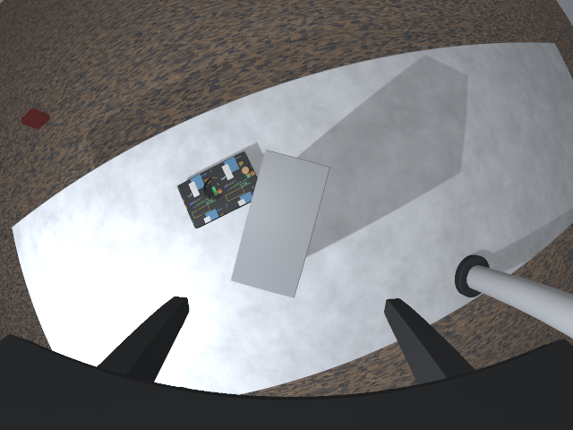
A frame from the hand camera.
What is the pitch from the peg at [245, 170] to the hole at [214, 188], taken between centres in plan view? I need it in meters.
Around 0.06 m

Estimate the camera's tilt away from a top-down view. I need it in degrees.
Around 0°

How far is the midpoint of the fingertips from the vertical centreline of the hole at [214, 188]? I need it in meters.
Around 0.15 m

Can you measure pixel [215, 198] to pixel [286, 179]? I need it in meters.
Around 0.23 m

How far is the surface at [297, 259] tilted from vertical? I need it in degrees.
Around 90°

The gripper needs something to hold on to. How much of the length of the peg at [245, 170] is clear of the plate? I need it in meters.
Around 0.01 m

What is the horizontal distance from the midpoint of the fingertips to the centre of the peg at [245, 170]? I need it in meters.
Around 0.13 m

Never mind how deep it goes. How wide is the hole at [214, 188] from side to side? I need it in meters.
Around 0.04 m

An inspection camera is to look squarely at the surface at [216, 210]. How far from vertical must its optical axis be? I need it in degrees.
Around 0°

